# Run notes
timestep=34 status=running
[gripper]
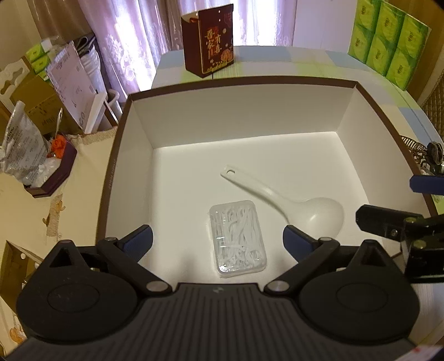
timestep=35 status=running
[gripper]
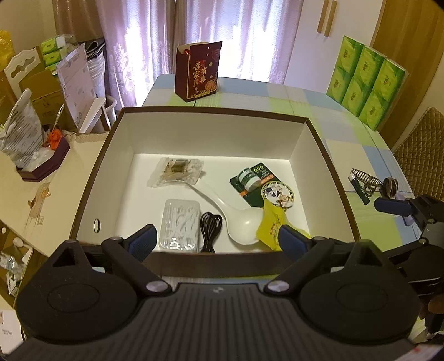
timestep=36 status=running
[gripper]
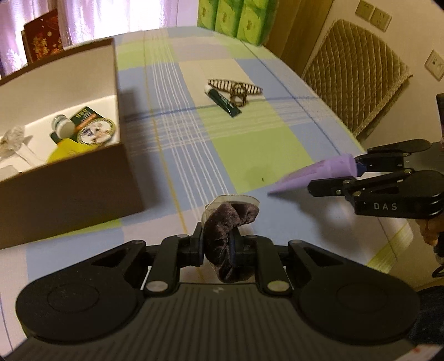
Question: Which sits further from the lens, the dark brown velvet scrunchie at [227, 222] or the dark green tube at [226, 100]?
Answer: the dark green tube

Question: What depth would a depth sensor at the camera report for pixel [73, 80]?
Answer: 262 mm

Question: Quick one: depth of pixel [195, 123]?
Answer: 321 mm

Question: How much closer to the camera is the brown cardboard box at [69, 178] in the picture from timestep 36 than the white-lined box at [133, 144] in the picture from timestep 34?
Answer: 114 mm

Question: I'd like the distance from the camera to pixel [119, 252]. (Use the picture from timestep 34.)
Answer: 82 mm

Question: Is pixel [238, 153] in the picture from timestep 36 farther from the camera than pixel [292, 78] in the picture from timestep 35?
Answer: no

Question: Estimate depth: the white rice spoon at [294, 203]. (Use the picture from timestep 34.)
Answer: 263 mm

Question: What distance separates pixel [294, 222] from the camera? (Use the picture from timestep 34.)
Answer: 250 mm

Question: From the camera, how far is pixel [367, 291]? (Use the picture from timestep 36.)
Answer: 47 mm

